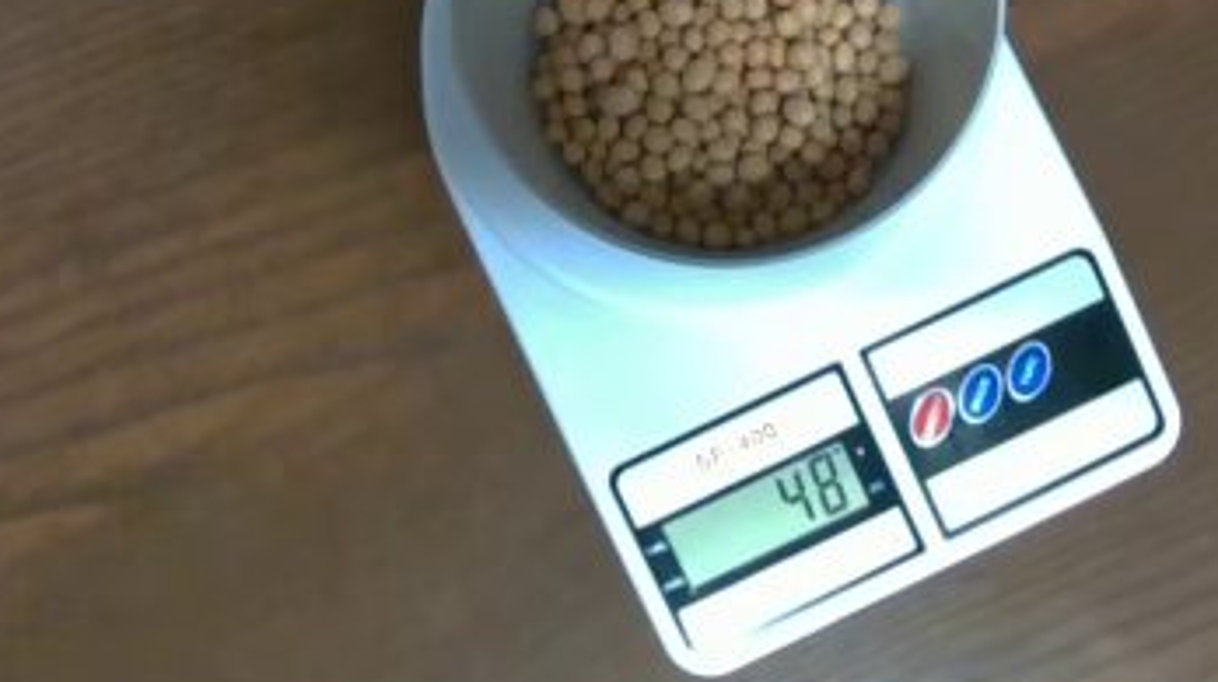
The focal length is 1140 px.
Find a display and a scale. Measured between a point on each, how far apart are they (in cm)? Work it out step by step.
Display: at (782, 505), depth ≈ 29.9 cm
Scale: at (845, 407), depth ≈ 29.8 cm
Gap across the image ≈ 3.1 cm
Depth gap = 29.9 - 29.8 = 0.1 cm
Straight-line distance = √(gap across the image² + depth gap²) = √(3.1² + 0.1²) = 3.1 cm
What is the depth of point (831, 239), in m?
0.238
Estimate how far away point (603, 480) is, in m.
0.294
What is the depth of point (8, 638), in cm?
31.0
